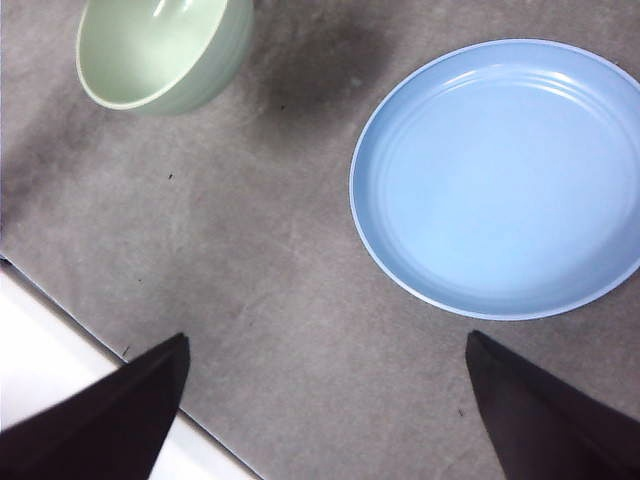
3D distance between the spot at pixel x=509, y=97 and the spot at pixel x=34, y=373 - 45.0 centimeters
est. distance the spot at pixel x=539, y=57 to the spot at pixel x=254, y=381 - 30.8 centimeters
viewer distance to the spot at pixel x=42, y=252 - 43.8 centimeters
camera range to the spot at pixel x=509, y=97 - 33.0 centimeters
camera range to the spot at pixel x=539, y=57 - 31.9 centimeters
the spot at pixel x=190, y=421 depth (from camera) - 33.7 centimeters
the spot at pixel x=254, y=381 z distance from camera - 33.0 centimeters
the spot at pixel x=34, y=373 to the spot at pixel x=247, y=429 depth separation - 7.2 centimeters
